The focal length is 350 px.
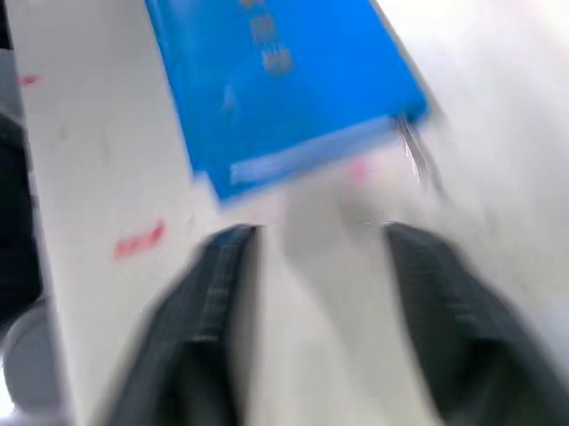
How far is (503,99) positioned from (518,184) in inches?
1.37

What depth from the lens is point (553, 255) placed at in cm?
11.7

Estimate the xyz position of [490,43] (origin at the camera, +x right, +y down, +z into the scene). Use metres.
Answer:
(0.084, -0.068, 0.142)

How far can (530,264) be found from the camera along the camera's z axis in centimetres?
11.6

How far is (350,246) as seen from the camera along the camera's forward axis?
0.121 meters

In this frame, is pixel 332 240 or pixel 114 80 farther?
pixel 114 80

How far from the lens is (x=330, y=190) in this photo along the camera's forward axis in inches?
5.06

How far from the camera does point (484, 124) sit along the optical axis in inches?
5.18

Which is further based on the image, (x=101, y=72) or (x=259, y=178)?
(x=101, y=72)

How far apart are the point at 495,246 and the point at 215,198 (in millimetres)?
100

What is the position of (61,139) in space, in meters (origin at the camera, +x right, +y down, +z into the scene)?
(-0.093, -0.029, 0.146)

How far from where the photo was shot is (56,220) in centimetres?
13.5

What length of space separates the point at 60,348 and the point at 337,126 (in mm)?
123

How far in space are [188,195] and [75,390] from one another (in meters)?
0.076

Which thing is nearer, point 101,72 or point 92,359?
point 92,359

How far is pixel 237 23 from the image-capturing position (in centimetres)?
13.6

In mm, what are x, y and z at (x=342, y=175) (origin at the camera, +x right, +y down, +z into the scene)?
(22, -13, 130)

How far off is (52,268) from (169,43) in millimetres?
97

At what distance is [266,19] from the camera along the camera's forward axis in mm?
136

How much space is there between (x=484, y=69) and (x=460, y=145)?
0.119ft

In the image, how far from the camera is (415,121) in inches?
5.23
